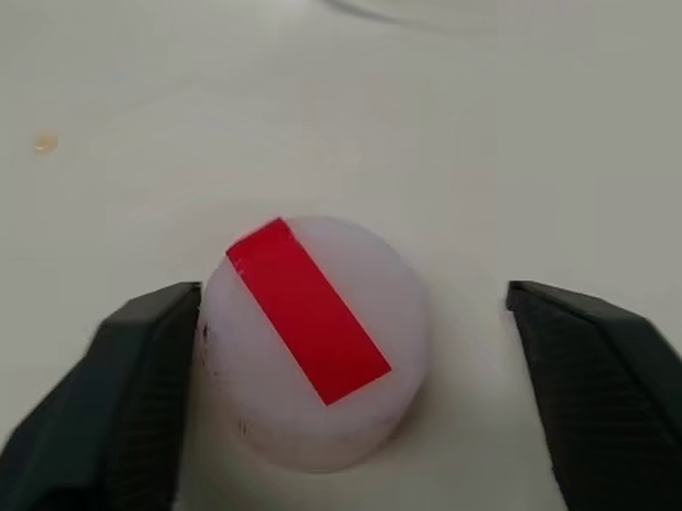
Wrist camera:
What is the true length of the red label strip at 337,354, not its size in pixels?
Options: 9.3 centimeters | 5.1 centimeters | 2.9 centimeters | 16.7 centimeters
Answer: 2.9 centimeters
